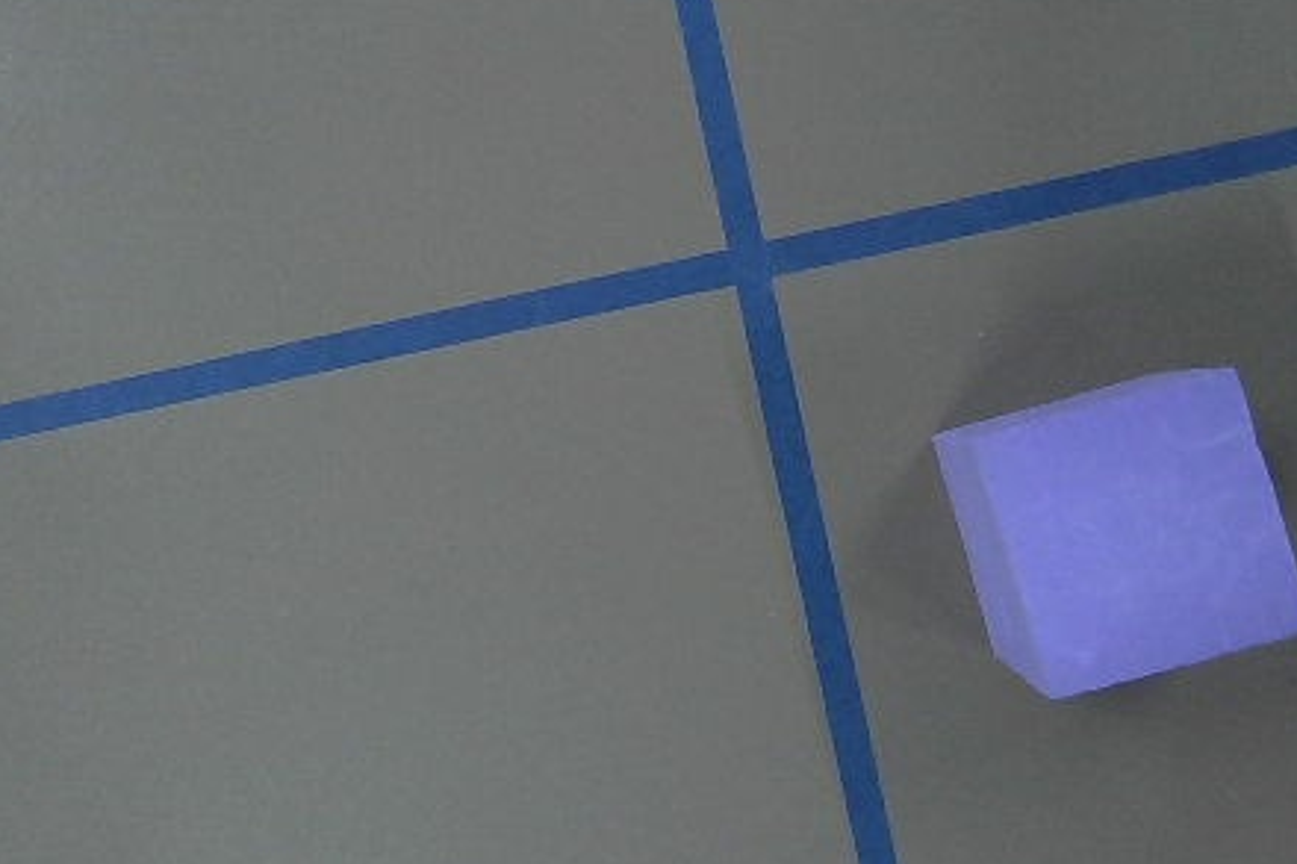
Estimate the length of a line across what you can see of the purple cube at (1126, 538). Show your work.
True span: about 6.3 cm
Endpoints: (1086, 392), (1163, 673)
Span in the image = sqrt((1163 - 1086)^2 + (673 - 392)^2) = 291 px
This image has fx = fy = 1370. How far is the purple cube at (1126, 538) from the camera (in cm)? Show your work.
Depth = focal length * true span / span in the image = 1370 * 6.3 / 291 = 29.7 cm
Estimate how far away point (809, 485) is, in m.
0.37
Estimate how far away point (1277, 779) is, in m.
0.35
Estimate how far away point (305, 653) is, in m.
0.38
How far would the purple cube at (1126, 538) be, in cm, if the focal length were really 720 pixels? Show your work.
Depth = focal length * true span / span in the image = 720 * 6.3 / 291 = 15.6 cm
